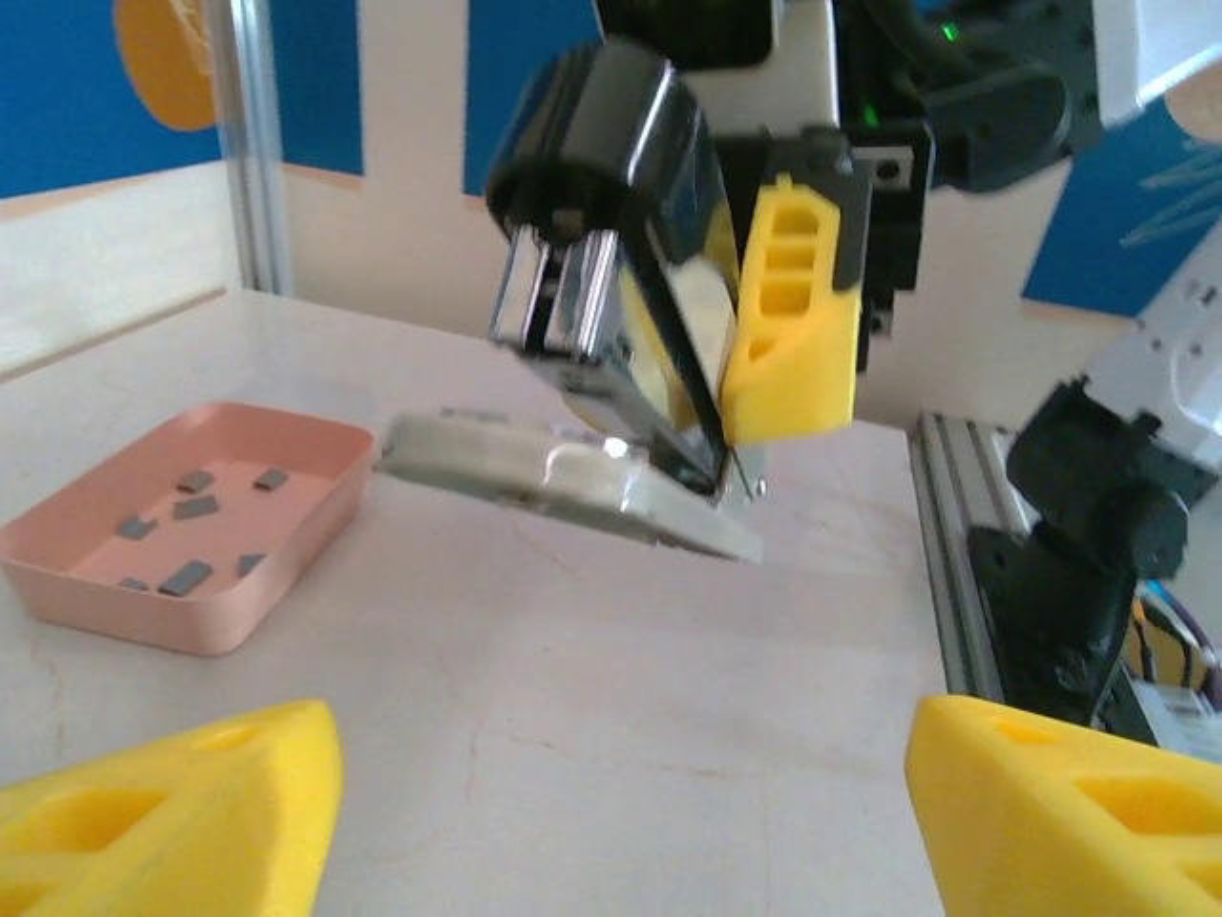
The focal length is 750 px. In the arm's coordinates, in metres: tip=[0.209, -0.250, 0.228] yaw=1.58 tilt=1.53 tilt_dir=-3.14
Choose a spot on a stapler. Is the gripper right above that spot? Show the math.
Stapler: pixel (583, 190)
Going straight down, the gripper lands: below the picture
Error right in the picture ≈ -0.012 m
Error up in the picture ≈ 0.036 m
Picture right, in the arm's axes = (cos(yaw), sin(yaw)) = (cos(1.58), sin(1.58)) = (-0.009, 1.000)
Picture up, in the arm's axes = (-sin(yaw), cos(yaw)) = (-1.000, -0.009)
Move = error right · picture right + error up · picture up = -0.012 · (-0.009, 1.000) + 0.036 · (-1.000, -0.009) = (-0.036, -0.012) m
New position = tip + move = (0.209, -0.250) + (-0.036, -0.012) = (0.173, -0.262) m
Length of the move = √((-0.036)² + (-0.012)²) = 0.038 m
Lined up (within 0.02 m)? 0.038 ≥ 0.02, so no
